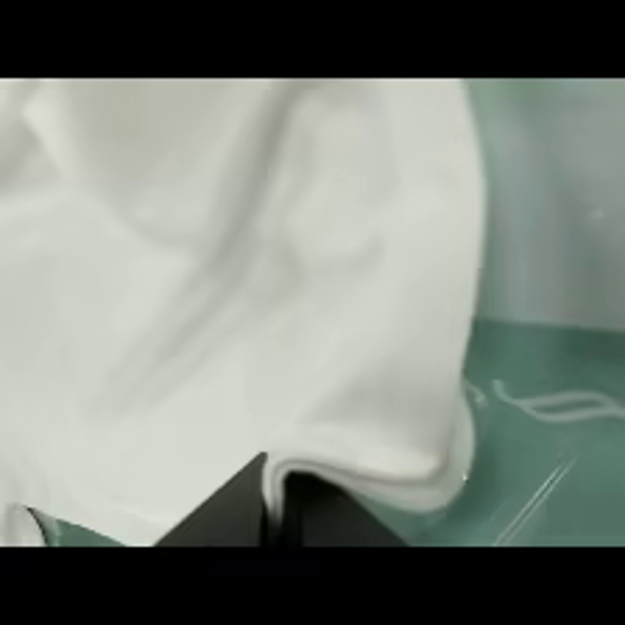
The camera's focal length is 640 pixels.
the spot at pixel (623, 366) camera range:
14.3 cm
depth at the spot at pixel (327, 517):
14.5 cm
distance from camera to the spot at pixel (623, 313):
13.7 cm
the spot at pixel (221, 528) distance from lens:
13.7 cm
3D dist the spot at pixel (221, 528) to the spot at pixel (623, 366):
9.6 cm
